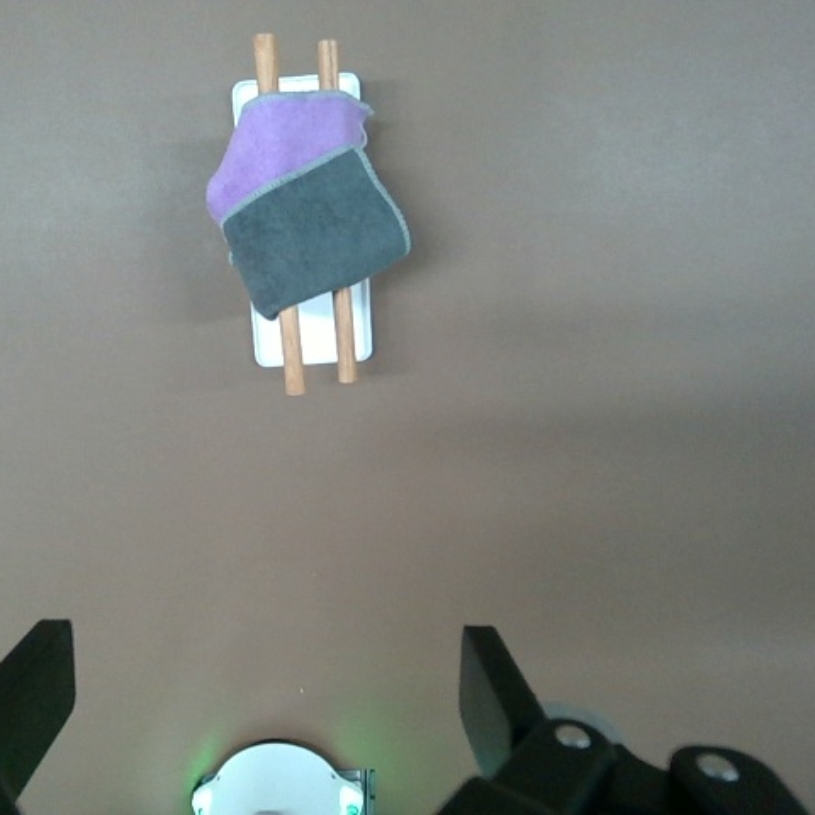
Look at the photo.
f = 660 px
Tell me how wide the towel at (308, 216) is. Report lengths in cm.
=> 11.4 centimetres
